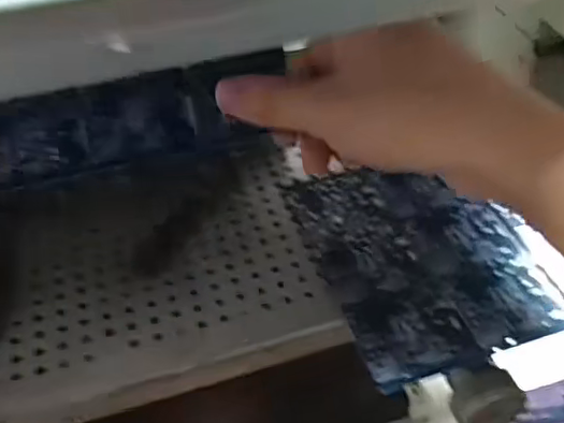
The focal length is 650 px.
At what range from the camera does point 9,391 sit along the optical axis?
274 millimetres

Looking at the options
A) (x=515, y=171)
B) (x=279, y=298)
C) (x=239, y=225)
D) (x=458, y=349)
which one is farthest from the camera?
(x=239, y=225)

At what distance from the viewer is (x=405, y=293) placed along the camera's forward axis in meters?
0.296

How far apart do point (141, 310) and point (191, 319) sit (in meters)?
0.024

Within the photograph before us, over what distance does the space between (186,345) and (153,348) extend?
1.4 cm

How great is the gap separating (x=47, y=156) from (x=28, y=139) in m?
0.011

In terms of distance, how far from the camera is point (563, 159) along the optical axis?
0.205 metres

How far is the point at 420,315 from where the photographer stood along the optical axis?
286mm

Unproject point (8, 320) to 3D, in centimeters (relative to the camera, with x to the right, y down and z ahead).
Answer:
(-12.4, 5.0, 30.1)

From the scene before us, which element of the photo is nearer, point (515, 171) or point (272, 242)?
point (515, 171)

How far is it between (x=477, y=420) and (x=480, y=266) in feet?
0.228

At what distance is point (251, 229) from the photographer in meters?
0.336

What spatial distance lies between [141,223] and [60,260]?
43 millimetres

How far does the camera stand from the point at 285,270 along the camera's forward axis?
0.313m

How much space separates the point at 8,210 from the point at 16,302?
0.061 m

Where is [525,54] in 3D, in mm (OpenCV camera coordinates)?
(405, -261, 1074)

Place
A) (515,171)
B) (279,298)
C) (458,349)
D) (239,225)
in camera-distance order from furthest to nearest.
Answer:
(239,225)
(279,298)
(458,349)
(515,171)

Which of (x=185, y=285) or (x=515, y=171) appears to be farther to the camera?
(x=185, y=285)

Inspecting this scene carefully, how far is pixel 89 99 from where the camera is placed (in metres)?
0.308

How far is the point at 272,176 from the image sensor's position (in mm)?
362

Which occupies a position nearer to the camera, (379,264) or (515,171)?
(515,171)

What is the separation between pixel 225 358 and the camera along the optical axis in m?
0.280

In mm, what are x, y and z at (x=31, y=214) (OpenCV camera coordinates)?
(-132, 1, 350)
